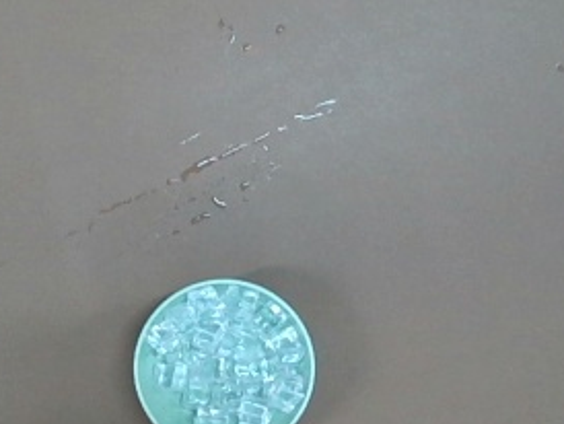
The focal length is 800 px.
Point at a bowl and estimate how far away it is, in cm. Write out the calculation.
Location: (227, 363)
Endpoints: (134, 368), (313, 368)
Apparent size = 313 - 134 = 179 px
Real size ≈ 13.5 cm
Distance = focal length * real size / apparent size = 800 * 13.5 / 179 = 60.3 cm
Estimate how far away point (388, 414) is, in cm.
65.0
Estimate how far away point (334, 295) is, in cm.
64.0
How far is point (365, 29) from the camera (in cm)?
61.9
